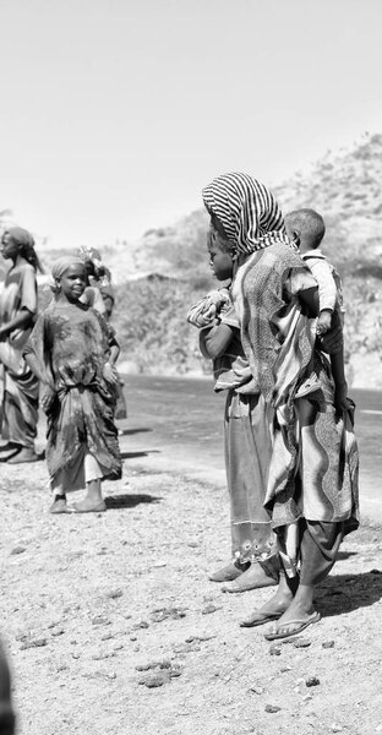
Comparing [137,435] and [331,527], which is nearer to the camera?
[331,527]

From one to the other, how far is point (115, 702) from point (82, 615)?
1454 mm

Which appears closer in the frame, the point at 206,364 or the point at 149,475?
the point at 149,475

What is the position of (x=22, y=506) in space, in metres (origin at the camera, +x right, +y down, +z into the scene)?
(-1.29, 1.07, 9.30)

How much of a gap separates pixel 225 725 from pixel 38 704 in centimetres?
94

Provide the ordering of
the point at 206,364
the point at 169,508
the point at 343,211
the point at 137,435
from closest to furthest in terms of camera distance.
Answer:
the point at 169,508, the point at 137,435, the point at 206,364, the point at 343,211

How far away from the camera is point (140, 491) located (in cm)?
965

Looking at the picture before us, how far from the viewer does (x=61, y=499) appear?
873 cm

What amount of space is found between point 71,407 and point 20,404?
3.69 m

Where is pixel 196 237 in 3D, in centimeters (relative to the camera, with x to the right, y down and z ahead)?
(27, -645, 5981)

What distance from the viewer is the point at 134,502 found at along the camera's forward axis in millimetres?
9055

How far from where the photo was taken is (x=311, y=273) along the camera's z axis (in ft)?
16.1

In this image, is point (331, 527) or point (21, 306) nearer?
point (331, 527)

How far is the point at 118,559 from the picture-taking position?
282 inches

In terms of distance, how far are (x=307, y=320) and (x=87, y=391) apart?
12.6 feet

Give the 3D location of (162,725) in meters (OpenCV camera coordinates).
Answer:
(-0.10, 1.31, 4.41)

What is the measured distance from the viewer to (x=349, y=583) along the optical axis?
5.82m

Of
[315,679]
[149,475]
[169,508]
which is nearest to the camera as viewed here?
[315,679]

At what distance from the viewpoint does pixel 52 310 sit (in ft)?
27.5

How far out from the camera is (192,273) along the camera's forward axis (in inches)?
1779

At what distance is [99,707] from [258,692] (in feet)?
2.12

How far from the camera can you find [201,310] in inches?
221

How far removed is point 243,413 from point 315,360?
3.02 feet
